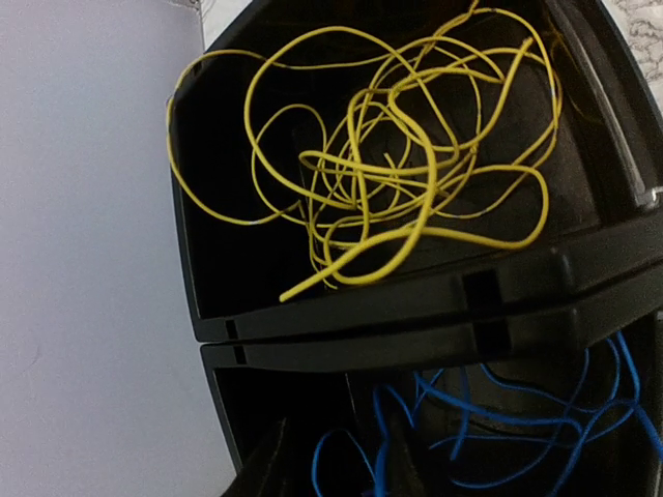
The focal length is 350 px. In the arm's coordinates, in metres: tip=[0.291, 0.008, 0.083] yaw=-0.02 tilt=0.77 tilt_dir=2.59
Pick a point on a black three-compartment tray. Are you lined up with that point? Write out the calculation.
Black three-compartment tray: at (461, 302)
Where the gripper would land, going straight down: (445, 363)
Gap right in the image ≈ 0.035 m
Gap up in the image ≈ 0.046 m
Image right, in the arm's axes = (cos(yaw), sin(yaw)) = (cos(-0.02), sin(-0.02)) = (1.000, -0.020)
Image up, in the arm's axes = (-sin(yaw), cos(yaw)) = (0.020, 1.000)
Move = gap right × image right + gap up × image up = 0.035 × (1.000, -0.020) + 0.046 × (0.020, 1.000) = (0.036, 0.045) m
New position = tip + move = (0.291, 0.008) + (0.036, 0.045) = (0.327, 0.053) m
Length of the move = √(0.036² + 0.045²) = 0.058 m
Lined up (within 0.02 m)? 0.058 ≥ 0.02, so no
